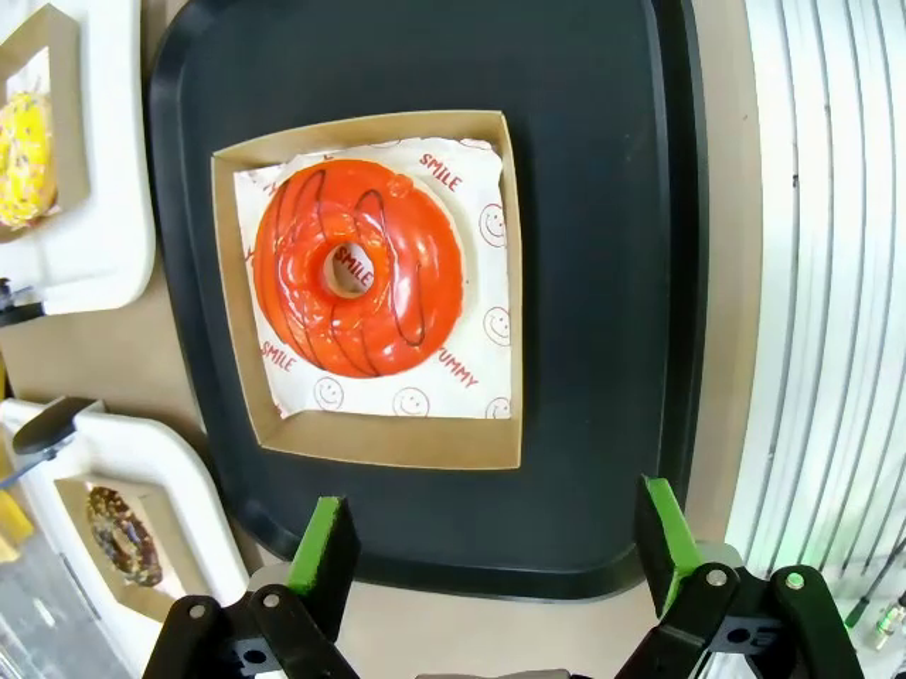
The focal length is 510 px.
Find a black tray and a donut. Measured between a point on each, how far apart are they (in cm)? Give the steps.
Black tray: pixel (592, 78), depth ≈ 18.9 cm
Donut: pixel (337, 204), depth ≈ 19.4 cm
Difference across the image ≈ 11.8 cm
Depth difference = 19.4 − 18.9 = 0.5 cm
Straight-line distance = √(difference across the image² + depth difference²) = √(11.8² + 0.5²) = 11.8 cm
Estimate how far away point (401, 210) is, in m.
0.191
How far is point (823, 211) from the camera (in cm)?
18.2
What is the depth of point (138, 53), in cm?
20.6
